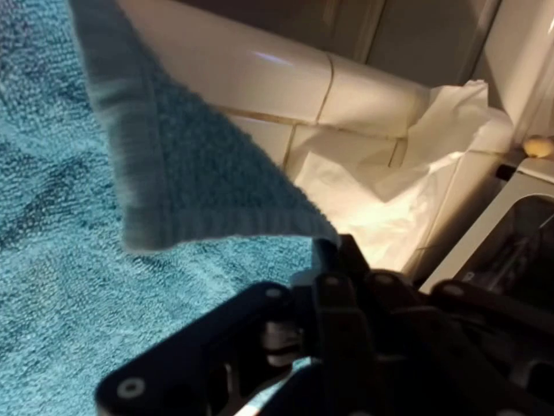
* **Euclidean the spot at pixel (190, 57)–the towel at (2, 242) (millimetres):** 111
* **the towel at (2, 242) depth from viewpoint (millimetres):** 164
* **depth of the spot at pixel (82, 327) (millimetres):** 204
